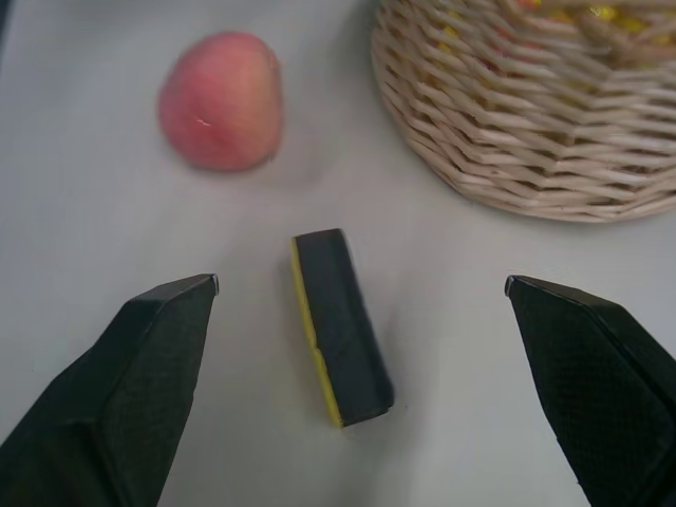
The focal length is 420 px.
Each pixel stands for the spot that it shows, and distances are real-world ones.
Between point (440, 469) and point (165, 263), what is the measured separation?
140 mm

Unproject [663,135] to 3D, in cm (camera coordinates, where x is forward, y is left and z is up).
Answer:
(14.3, -11.5, 4.1)

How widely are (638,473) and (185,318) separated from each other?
0.08m

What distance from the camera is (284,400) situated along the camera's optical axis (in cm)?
15.8

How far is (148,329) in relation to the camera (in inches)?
2.68

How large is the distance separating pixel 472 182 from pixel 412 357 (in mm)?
83

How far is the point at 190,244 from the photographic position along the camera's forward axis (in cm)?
19.1

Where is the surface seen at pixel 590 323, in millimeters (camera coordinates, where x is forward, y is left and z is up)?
(71, -45, -12)

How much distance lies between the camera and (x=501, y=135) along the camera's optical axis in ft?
0.54

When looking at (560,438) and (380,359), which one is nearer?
(560,438)

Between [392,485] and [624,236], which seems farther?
[624,236]

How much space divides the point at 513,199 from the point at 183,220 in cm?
15.1

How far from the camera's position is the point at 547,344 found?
0.278ft

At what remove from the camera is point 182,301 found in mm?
82

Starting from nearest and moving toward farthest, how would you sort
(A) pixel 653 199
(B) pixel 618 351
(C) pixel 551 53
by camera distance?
(B) pixel 618 351
(C) pixel 551 53
(A) pixel 653 199

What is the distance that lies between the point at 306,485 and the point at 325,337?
2.10 inches

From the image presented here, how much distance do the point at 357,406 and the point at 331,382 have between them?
0.01 metres

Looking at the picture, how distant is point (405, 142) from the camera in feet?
0.74

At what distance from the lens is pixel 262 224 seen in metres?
0.20

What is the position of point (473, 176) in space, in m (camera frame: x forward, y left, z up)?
(0.187, -0.064, 0.034)

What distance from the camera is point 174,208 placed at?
0.20 m

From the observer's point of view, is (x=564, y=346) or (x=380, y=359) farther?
(x=380, y=359)

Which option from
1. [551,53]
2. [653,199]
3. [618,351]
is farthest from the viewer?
[653,199]
